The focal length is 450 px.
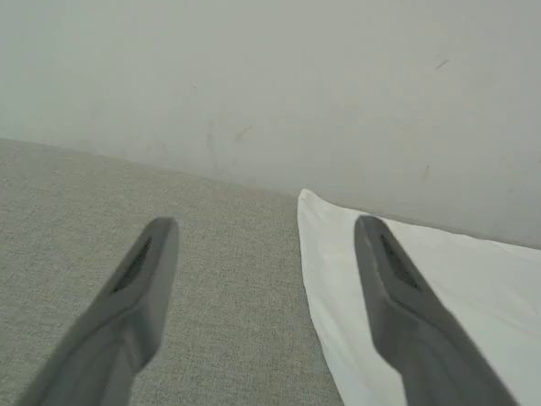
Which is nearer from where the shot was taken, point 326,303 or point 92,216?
point 326,303

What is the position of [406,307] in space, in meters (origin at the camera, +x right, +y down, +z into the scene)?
(0.023, 0.018, 0.078)

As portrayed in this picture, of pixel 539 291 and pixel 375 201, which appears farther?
pixel 375 201

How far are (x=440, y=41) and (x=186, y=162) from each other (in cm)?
33.1

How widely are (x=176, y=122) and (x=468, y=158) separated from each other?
354 millimetres

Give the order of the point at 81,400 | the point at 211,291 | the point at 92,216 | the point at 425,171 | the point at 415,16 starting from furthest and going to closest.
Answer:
1. the point at 425,171
2. the point at 415,16
3. the point at 92,216
4. the point at 211,291
5. the point at 81,400

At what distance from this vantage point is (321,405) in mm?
230

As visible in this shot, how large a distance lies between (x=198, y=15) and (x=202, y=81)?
0.244ft

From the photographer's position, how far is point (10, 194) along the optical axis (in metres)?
0.350

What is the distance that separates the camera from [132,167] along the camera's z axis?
16.64 inches

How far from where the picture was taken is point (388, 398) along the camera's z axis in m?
0.235

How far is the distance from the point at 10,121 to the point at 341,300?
0.498m

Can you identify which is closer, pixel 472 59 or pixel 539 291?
pixel 539 291

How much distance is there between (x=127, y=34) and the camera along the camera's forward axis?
496 millimetres

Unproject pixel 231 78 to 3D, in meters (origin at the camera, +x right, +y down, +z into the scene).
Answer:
(-0.046, -0.142, 0.511)

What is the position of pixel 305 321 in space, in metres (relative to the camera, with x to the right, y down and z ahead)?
(0.021, 0.070, 0.276)

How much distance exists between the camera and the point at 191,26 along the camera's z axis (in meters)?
0.481

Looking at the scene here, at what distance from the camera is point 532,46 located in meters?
0.452

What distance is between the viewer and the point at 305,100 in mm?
516

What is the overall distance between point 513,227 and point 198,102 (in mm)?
428

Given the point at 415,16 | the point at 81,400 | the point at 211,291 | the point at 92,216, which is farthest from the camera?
the point at 415,16

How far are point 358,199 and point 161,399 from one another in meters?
0.404

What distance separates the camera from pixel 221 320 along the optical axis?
0.269 metres
